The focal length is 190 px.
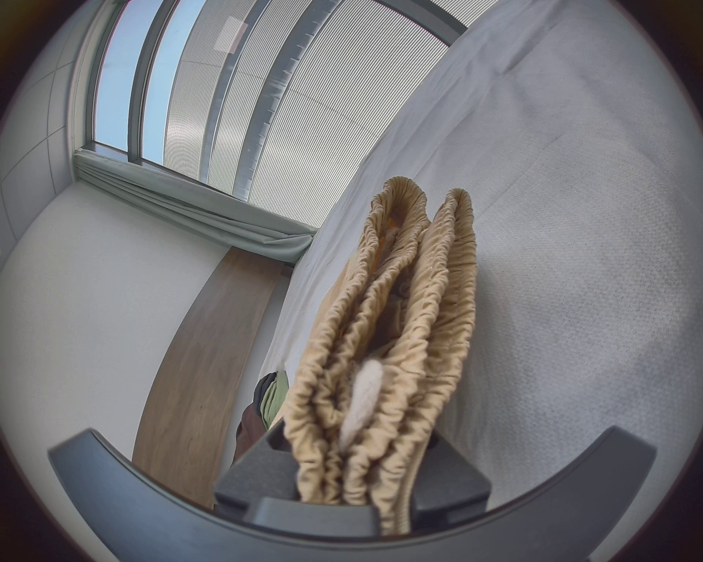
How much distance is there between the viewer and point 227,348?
31.79 inches

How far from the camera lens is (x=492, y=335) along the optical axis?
0.082m

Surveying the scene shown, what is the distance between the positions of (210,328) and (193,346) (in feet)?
0.418

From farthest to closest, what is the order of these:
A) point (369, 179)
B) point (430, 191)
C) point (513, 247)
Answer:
point (369, 179)
point (430, 191)
point (513, 247)

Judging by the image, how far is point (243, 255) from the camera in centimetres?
115.8

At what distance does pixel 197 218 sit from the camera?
93.4 centimetres

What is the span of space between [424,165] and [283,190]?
0.991 meters

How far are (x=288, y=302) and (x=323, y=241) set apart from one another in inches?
13.19

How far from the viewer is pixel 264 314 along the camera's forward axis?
1.018m

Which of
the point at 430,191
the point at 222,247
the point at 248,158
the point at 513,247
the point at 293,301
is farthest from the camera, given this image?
the point at 222,247

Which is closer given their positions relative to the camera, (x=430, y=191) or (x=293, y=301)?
(x=430, y=191)

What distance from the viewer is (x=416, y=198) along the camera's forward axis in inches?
3.97

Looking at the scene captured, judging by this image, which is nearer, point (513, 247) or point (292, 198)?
point (513, 247)

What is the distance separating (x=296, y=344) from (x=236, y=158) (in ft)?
3.570

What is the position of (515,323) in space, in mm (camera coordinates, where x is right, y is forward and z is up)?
(80, 73, -21)

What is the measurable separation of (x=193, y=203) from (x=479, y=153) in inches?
53.72

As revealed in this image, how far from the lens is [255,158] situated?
0.871 metres

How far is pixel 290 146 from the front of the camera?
83.3 cm

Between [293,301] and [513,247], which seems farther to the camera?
[293,301]

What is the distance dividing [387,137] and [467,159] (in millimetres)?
547

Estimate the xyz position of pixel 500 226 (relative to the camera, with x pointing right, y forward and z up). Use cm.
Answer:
(9.6, 9.9, 3.5)

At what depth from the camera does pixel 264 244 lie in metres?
1.097

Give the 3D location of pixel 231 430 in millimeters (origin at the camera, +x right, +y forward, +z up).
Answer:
(-520, 601, -648)
